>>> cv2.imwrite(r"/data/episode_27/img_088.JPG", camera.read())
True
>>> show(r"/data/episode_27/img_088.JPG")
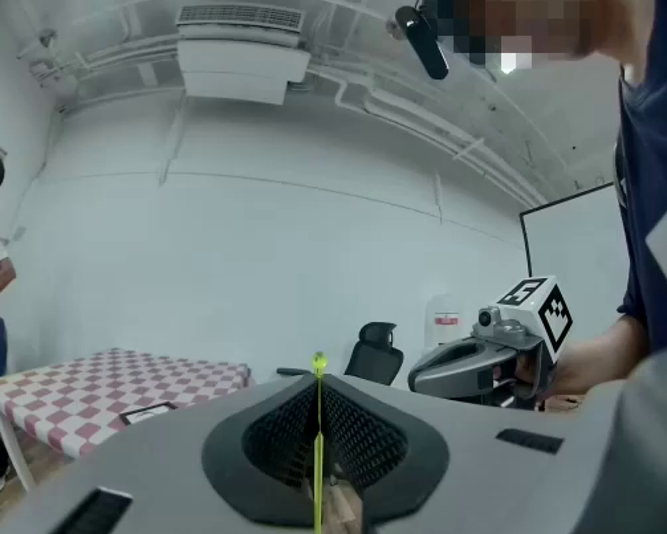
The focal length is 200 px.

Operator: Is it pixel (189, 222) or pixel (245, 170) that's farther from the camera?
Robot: pixel (245, 170)
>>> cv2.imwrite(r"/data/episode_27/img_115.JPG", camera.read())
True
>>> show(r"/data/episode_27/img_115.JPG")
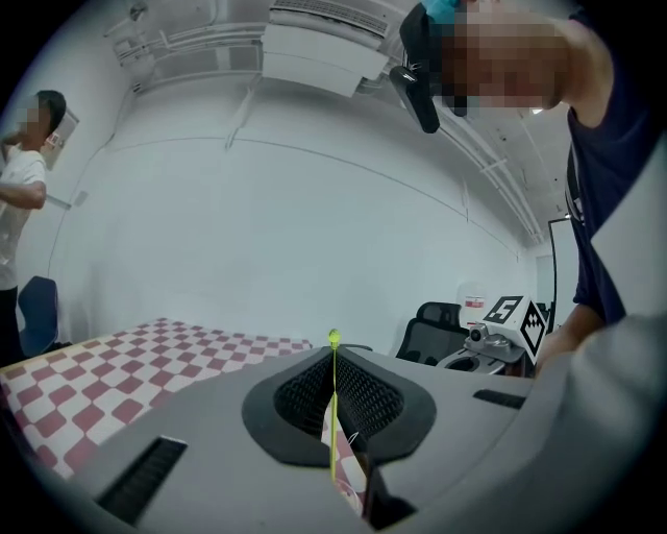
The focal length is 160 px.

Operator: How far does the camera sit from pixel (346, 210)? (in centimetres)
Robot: roughly 111 centimetres
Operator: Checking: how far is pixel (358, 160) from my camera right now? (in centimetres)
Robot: roughly 118 centimetres
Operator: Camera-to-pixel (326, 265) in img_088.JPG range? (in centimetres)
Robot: roughly 151 centimetres
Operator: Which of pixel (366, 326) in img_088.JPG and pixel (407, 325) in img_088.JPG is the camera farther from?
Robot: pixel (407, 325) in img_088.JPG
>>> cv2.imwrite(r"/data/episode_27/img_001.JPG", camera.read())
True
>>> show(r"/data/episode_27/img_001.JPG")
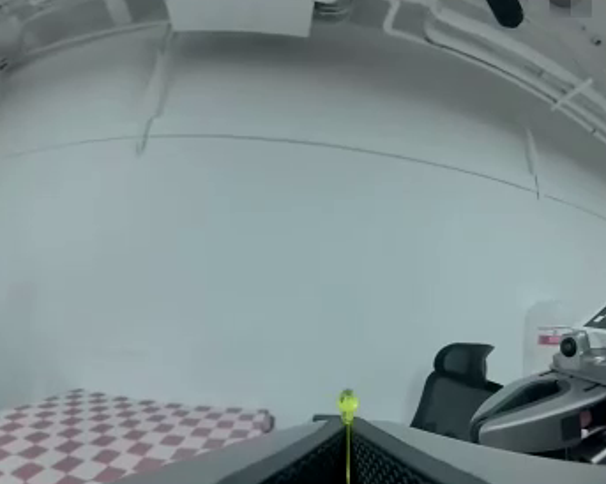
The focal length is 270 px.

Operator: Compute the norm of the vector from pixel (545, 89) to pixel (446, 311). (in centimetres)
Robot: roughly 173 centimetres
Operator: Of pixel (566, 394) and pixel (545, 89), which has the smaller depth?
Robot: pixel (566, 394)
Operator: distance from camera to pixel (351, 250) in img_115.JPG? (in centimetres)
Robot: roughly 110 centimetres
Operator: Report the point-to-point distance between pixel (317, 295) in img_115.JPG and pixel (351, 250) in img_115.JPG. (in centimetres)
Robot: roughly 39 centimetres
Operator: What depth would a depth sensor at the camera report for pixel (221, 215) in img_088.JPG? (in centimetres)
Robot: roughly 132 centimetres
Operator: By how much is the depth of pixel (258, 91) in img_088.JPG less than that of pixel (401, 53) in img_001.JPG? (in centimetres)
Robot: 53 centimetres
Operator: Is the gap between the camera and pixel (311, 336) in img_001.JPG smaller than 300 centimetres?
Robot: yep
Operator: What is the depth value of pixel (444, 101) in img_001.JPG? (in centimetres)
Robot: roughly 168 centimetres
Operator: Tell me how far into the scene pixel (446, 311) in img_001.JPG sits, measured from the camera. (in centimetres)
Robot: roughly 124 centimetres
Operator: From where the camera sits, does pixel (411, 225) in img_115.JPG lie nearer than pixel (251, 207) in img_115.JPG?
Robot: nope
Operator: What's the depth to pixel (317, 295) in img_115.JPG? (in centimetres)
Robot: roughly 101 centimetres
